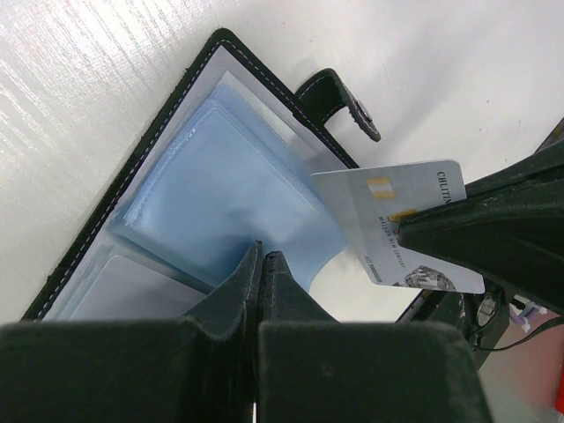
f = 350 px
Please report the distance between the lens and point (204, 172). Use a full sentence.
Measured from the camera, point (204, 172) is 12.6cm away.
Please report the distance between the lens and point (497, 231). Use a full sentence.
Measured from the camera, point (497, 231) is 11.1cm away.
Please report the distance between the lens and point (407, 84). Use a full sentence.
Measured from the camera, point (407, 84) is 19.3cm away.
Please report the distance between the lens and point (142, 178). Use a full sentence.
Measured from the camera, point (142, 178) is 11.9cm away.
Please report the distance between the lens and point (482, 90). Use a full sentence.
Measured from the camera, point (482, 90) is 23.9cm away.
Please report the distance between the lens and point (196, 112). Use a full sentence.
Measured from the camera, point (196, 112) is 12.4cm away.
